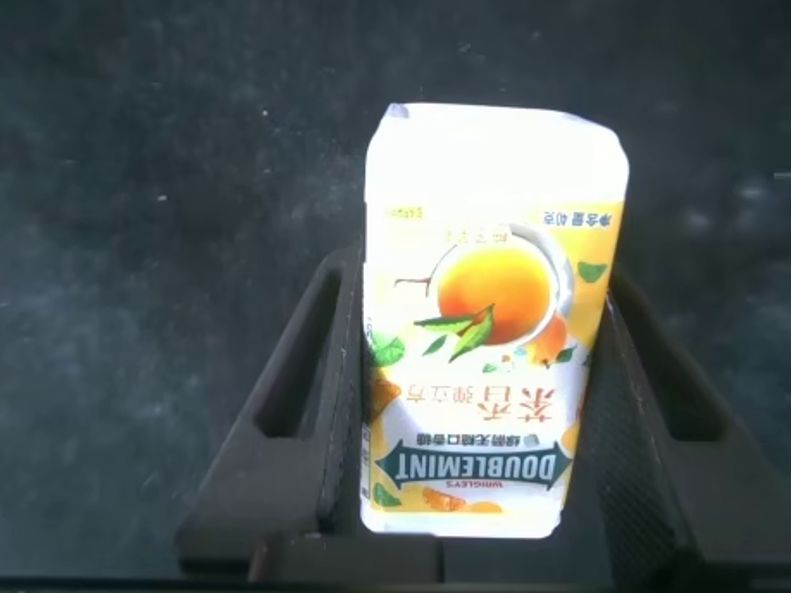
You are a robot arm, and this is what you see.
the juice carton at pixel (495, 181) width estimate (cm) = 3.9
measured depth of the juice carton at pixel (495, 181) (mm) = 85
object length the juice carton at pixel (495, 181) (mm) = 80
